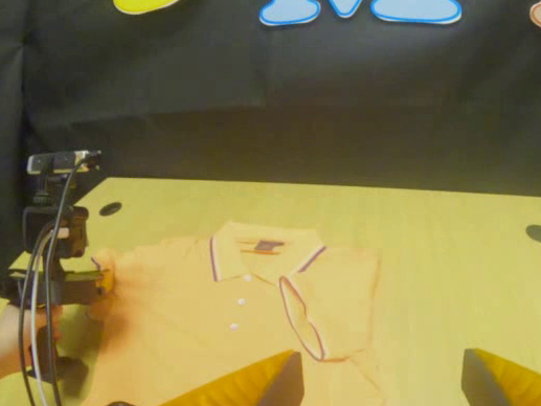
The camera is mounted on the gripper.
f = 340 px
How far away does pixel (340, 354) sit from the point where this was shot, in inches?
about 11.7 inches
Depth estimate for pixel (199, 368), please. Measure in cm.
about 31.6 centimeters
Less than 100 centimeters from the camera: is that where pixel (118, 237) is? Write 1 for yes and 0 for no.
1
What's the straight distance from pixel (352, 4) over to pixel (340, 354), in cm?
about 60.0 centimeters
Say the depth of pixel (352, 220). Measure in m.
about 0.520 meters
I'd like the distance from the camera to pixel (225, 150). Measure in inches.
about 26.8 inches
